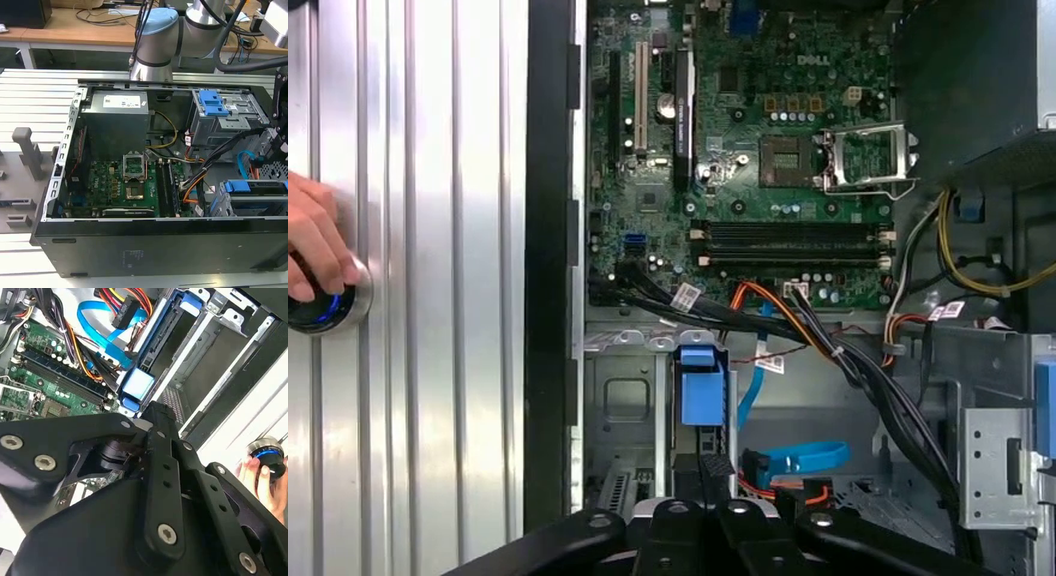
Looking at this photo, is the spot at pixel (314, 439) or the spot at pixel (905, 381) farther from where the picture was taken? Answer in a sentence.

Ranking the spot at pixel (314, 439) and the spot at pixel (905, 381) by depth, the farther comes out as the spot at pixel (314, 439).

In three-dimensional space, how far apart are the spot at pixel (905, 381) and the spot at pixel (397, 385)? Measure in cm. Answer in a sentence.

The straight-line distance between the spot at pixel (905, 381) and the spot at pixel (397, 385) is 40.3 centimetres.

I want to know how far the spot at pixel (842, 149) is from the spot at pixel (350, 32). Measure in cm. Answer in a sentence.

The distance of the spot at pixel (842, 149) from the spot at pixel (350, 32) is about 42.8 centimetres.

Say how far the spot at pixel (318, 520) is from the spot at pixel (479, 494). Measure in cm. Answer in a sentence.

The estimated distance from the spot at pixel (479, 494) to the spot at pixel (318, 520) is 13.6 centimetres.

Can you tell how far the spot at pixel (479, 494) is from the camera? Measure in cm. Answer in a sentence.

Looking through the camera, the spot at pixel (479, 494) is about 39.8 centimetres away.

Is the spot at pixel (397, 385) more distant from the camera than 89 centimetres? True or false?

False.

